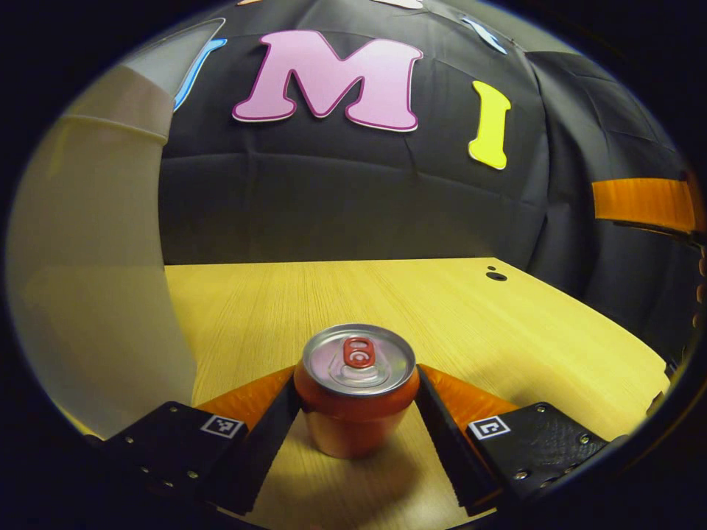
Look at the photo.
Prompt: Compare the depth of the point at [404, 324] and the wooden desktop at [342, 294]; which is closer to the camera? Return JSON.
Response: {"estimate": "point at [404, 324]"}

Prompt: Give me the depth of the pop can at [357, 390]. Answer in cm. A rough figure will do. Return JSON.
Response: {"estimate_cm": 9}

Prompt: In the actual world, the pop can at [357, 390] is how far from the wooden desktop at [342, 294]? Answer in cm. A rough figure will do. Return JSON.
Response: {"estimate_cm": 29}

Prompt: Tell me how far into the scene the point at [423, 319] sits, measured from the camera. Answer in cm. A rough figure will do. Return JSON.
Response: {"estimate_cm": 32}

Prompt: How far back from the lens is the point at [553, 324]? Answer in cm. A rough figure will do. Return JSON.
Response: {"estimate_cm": 29}

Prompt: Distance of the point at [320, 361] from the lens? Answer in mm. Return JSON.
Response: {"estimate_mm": 103}

